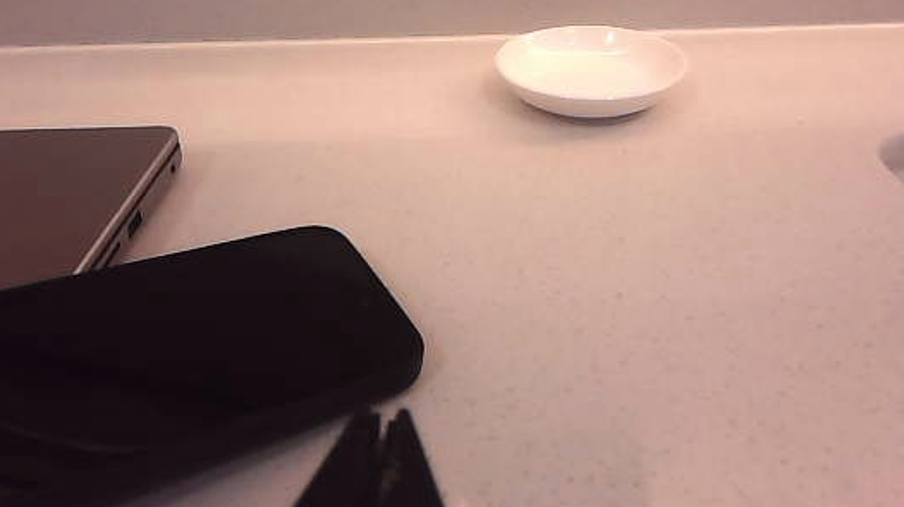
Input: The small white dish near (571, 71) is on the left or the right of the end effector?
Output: Right.
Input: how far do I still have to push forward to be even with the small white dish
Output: Around 34 cm.
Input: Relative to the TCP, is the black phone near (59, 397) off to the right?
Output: No.
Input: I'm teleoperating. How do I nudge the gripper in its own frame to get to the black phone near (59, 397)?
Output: Left 10 cm, down 9 cm and forward 8 cm.
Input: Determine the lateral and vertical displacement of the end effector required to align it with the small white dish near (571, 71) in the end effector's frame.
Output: Right 7 cm and down 12 cm.
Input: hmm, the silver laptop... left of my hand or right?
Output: Left.
